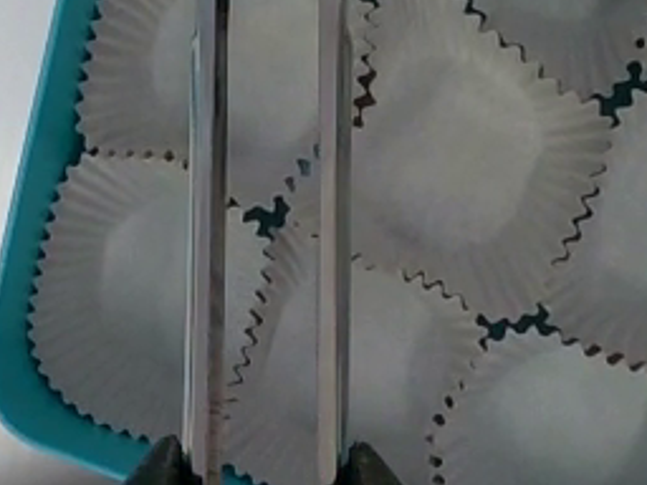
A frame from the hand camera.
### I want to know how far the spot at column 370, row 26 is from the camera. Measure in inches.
9.3

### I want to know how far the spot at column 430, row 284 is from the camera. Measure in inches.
9.5

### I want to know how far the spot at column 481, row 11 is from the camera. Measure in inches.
9.3

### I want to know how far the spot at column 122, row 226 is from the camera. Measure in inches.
10.6

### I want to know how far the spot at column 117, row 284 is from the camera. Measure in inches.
10.7

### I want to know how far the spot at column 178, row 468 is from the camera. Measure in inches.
5.0

